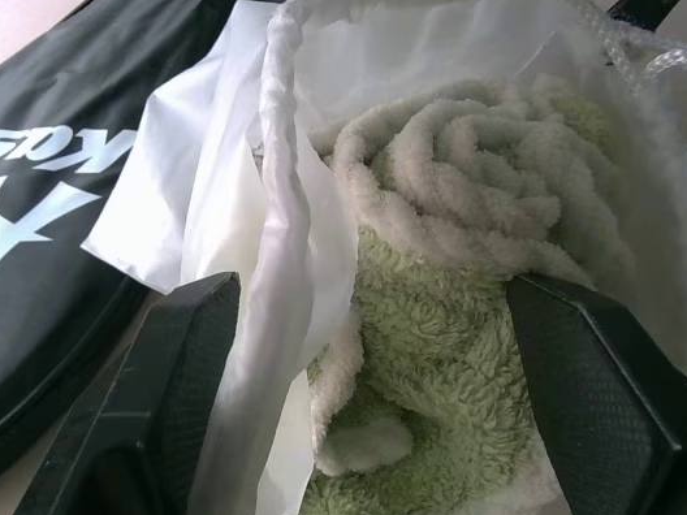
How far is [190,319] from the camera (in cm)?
7.1

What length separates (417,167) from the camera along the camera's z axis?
9.8 centimetres

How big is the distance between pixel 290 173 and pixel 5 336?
16.6cm

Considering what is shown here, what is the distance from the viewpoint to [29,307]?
201 millimetres

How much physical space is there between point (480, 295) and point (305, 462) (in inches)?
1.90

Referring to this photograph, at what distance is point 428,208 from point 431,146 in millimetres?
13

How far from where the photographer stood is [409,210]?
0.10 meters

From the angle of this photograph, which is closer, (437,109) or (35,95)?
(437,109)

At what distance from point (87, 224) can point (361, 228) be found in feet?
0.56

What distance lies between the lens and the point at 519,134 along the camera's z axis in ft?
0.36

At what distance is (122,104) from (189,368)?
245 mm

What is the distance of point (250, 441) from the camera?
71 millimetres

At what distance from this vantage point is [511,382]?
0.10 m

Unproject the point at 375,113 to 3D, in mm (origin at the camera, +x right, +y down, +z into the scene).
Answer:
(7, -31, 110)

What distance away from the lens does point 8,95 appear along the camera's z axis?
0.30 meters

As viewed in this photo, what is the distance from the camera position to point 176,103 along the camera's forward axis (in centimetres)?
20.9

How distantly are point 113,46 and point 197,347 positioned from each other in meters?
0.30

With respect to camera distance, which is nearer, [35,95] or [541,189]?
[541,189]

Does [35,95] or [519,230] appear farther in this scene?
[35,95]

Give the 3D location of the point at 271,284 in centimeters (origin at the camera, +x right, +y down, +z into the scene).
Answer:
(-1.1, 0.4, 8.0)

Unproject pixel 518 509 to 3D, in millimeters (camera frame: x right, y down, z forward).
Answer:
(35, 50, 102)
